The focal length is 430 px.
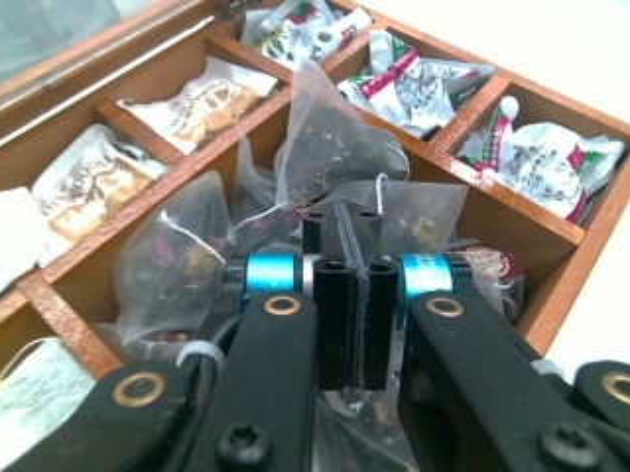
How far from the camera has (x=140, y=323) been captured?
125 mm

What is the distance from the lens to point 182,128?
17.0 cm

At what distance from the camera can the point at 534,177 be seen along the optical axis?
160 mm

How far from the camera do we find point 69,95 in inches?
6.66

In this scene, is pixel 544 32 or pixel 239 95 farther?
pixel 544 32

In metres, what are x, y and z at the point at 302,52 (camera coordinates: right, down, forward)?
(-0.006, -0.086, 0.199)

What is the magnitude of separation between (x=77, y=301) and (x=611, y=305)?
0.690 feet

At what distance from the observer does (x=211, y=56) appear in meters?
0.202

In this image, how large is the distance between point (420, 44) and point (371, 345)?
0.163 m

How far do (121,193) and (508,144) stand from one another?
0.488 ft

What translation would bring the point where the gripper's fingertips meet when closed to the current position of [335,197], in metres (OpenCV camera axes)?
(0.001, -0.020, 0.038)

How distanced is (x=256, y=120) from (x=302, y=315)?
11.5 centimetres

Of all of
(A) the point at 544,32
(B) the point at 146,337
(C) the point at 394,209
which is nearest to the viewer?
(B) the point at 146,337

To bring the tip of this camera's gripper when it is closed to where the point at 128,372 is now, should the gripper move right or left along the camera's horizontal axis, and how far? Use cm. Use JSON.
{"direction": "left", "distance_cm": 3.4}

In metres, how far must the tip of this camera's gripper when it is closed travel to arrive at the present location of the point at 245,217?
0.053

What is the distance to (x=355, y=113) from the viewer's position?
0.163 m

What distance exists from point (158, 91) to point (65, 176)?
0.186 ft

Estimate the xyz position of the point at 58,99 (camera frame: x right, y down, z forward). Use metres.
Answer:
(-0.103, -0.055, 0.165)

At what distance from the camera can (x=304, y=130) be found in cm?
15.7

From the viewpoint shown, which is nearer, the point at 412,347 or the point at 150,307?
the point at 412,347

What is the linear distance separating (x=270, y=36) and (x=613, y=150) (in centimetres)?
15.6

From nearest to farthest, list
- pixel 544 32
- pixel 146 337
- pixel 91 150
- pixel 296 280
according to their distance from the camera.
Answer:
pixel 296 280 → pixel 146 337 → pixel 91 150 → pixel 544 32

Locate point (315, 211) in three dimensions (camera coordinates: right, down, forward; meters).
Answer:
(0.000, -0.007, 0.121)

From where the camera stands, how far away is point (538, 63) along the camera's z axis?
11.29 inches

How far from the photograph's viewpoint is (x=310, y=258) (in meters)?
0.093

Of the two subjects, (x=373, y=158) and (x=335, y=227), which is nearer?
(x=335, y=227)

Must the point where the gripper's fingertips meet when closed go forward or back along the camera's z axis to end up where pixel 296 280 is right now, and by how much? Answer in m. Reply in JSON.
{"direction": "back", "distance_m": 0.023}
